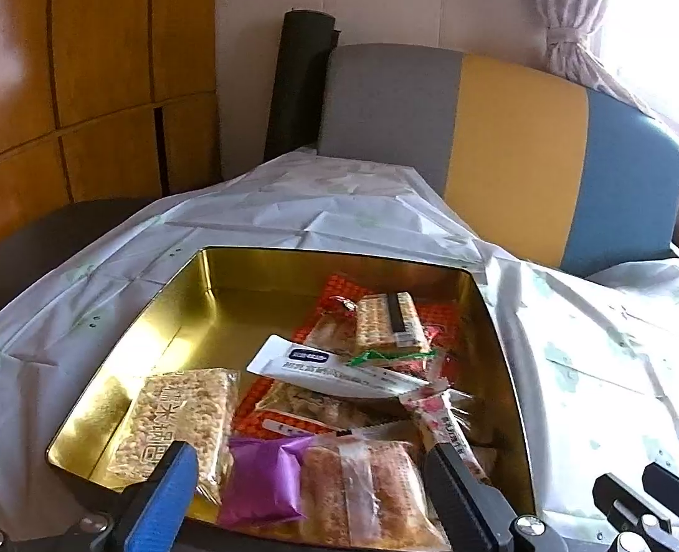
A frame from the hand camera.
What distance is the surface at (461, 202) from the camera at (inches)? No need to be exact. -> 39
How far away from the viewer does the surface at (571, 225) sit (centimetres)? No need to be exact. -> 92
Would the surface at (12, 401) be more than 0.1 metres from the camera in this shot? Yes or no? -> Yes.
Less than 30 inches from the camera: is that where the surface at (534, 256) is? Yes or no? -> No.
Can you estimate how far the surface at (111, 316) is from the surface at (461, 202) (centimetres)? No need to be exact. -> 90
